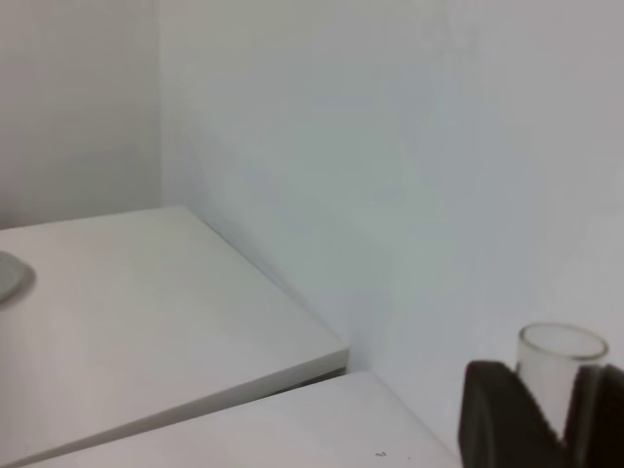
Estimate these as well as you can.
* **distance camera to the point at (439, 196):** 0.58 meters
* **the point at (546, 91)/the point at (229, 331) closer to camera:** the point at (546, 91)
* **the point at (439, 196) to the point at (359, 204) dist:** 0.12 meters
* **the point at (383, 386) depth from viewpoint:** 0.69 meters
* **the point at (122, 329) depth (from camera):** 0.72 meters
